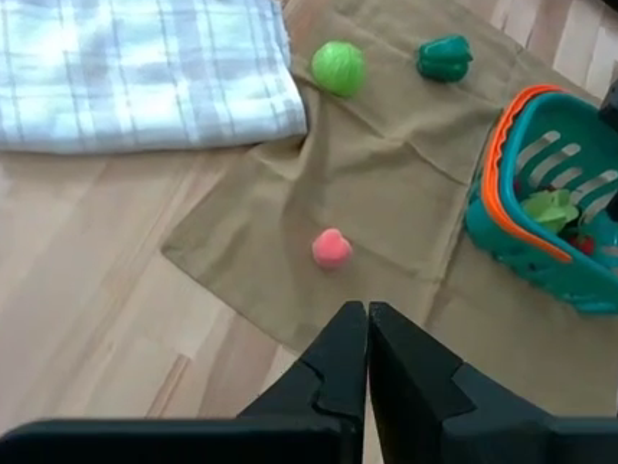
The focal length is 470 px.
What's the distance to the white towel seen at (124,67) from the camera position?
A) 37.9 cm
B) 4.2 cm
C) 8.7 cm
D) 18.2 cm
A) 37.9 cm
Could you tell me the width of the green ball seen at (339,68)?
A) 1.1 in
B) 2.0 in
B) 2.0 in
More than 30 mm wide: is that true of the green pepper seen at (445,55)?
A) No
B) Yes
B) Yes
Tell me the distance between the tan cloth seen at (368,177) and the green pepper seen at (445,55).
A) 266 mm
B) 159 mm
B) 159 mm
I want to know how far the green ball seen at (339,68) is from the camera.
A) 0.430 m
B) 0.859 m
A) 0.430 m
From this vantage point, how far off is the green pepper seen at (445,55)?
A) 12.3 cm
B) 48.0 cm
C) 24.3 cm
B) 48.0 cm
